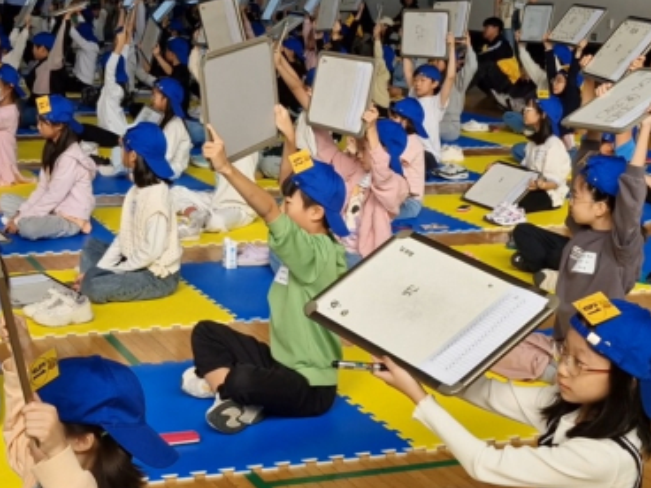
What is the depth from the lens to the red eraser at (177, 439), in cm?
570.3
